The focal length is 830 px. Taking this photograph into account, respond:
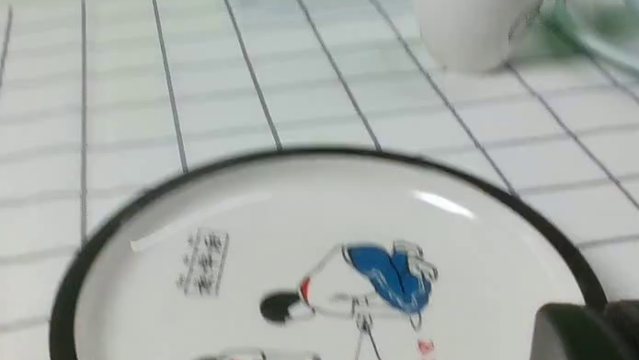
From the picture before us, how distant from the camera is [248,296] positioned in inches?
12.18

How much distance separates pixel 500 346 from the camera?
0.292 meters

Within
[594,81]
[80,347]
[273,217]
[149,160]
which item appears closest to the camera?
[80,347]

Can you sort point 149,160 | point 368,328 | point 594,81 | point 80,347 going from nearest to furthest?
point 80,347 → point 368,328 → point 149,160 → point 594,81

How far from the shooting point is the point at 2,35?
0.507 metres

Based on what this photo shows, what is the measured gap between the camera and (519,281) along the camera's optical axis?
314 millimetres

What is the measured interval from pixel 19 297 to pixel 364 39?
27.0 centimetres

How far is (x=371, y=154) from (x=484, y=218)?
2.21 inches

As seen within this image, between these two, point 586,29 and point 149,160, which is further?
point 586,29

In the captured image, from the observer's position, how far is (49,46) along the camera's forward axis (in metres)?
0.493

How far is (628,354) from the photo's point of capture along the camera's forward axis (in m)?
0.101

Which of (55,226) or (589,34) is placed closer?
(55,226)

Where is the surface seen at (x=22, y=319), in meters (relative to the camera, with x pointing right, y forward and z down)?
(-0.110, 0.306, 0.052)

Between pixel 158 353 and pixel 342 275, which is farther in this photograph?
pixel 342 275

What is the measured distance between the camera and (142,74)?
1.526ft

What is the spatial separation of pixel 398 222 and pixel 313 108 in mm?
112

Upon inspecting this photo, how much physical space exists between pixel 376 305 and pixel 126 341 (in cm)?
9.1

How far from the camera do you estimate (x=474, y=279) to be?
319mm

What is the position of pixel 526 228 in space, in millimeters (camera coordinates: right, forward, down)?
(79, 324, 19)

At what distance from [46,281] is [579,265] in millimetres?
201

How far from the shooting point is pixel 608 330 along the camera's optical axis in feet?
0.351

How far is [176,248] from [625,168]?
8.35 inches

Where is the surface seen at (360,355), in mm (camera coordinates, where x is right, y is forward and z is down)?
(14, 287, 60)
